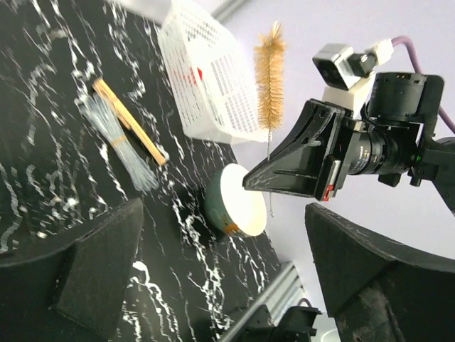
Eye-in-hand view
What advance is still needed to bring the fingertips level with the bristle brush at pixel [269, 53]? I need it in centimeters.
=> 15.4
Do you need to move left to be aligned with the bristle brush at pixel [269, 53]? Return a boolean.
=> False
